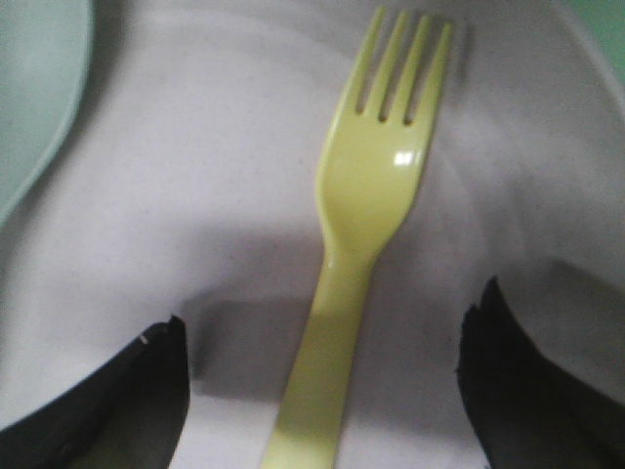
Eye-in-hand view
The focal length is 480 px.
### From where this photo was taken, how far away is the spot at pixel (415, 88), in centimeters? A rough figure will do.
about 12 cm

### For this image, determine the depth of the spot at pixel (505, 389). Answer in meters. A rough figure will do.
about 0.09 m

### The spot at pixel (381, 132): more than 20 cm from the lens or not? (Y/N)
N

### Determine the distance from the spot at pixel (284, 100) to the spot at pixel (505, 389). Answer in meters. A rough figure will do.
about 0.08 m

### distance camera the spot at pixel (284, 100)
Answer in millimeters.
about 125 mm

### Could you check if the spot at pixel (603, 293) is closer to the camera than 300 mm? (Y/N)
Y

